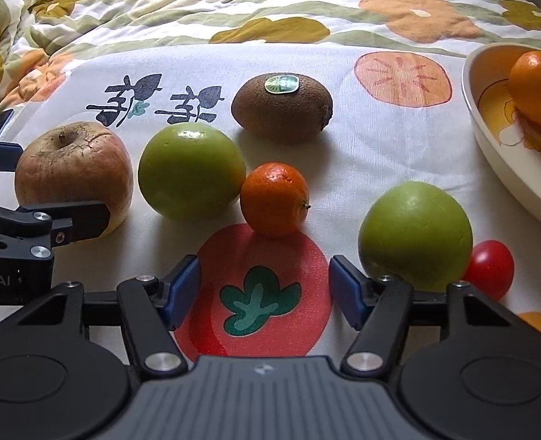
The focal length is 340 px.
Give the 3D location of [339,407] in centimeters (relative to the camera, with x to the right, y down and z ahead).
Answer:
(1.1, 3.1, 5.0)

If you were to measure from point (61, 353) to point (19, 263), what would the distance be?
4.4 cm

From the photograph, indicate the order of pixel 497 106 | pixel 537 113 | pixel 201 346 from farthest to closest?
pixel 497 106, pixel 537 113, pixel 201 346

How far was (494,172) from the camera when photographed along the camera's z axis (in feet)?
0.61

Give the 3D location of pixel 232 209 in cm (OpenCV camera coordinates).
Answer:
(-2.1, -0.6, 19.4)

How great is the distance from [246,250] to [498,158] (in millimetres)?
149

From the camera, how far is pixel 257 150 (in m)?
0.22

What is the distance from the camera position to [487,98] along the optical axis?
0.698 ft

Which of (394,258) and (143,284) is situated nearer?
(143,284)

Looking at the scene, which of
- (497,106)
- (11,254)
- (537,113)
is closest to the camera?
(11,254)

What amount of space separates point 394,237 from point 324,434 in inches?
3.88

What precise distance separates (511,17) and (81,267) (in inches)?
40.83

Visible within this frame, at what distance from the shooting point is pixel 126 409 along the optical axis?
46mm

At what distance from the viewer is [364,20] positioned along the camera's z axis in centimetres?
62.2

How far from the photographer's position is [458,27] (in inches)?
23.65

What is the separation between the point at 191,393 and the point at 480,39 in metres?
0.83

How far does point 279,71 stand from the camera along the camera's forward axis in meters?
0.26

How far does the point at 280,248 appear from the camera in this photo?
0.585ft

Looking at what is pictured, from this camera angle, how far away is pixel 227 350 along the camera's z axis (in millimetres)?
152

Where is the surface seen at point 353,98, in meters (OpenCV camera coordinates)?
(0.061, -0.088, 0.234)

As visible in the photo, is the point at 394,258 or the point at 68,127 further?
the point at 68,127

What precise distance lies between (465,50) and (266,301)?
67.6cm

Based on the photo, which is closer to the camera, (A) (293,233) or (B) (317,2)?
(A) (293,233)
